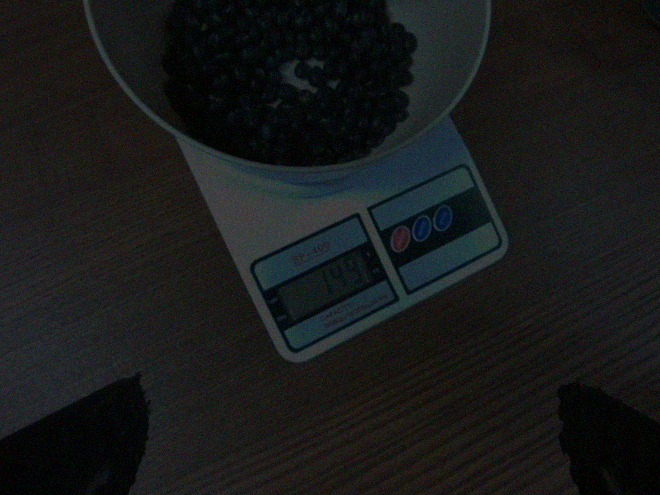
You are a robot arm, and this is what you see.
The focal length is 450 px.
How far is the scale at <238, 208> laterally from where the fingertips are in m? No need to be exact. Left 0.07 m
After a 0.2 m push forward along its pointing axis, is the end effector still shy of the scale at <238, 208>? No
